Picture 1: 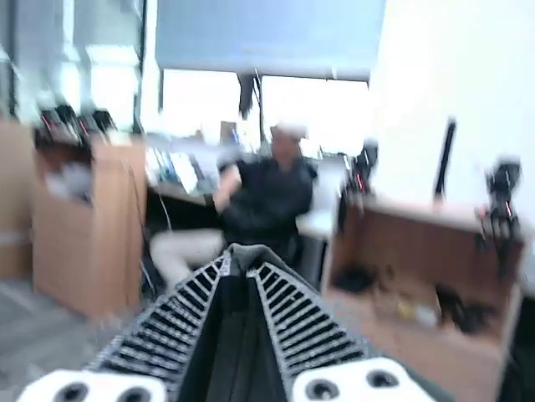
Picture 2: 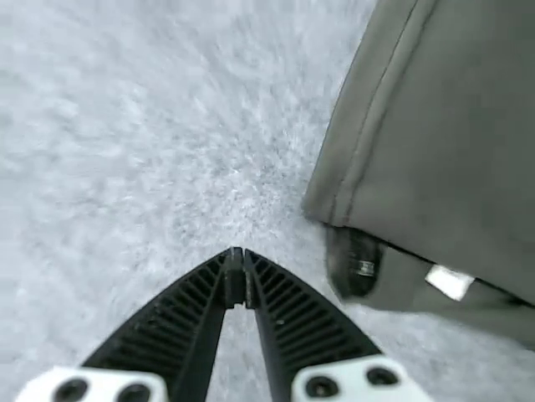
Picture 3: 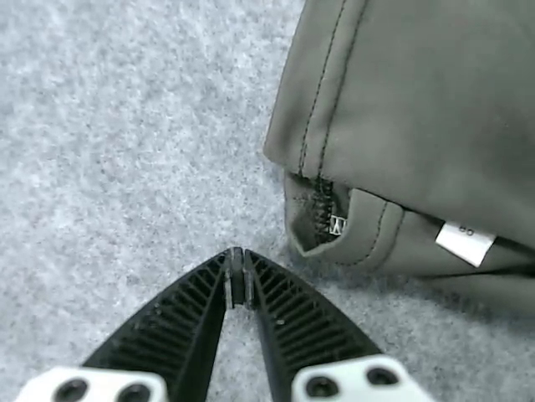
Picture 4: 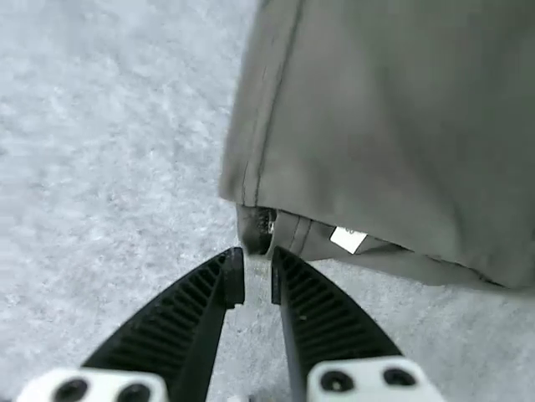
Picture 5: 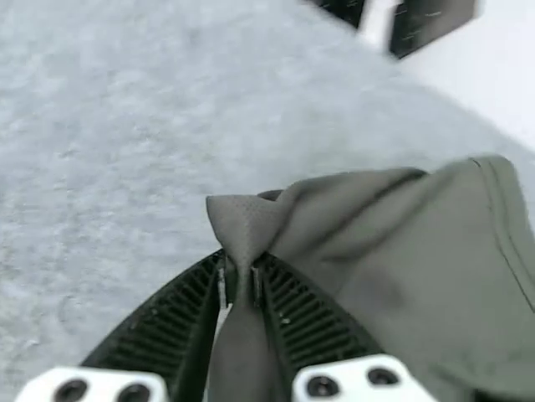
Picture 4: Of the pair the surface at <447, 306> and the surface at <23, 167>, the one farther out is the surface at <447, 306>.
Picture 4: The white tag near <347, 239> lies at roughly 0.20 m from the camera.
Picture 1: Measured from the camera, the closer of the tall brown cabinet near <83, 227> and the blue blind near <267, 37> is the tall brown cabinet.
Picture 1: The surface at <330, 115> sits 2.22 m from the camera.
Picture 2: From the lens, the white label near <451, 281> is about 0.17 m away.
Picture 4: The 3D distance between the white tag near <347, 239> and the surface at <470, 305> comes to 0.09 m.
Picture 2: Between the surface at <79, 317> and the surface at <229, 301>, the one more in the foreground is the surface at <229, 301>.
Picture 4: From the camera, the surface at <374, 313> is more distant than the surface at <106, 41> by 0.06 m.
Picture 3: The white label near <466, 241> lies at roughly 0.12 m from the camera.
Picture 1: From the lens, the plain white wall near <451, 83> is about 1.81 m away.
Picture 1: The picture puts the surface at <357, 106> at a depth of 2.13 m.
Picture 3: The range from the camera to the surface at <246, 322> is 0.13 m.
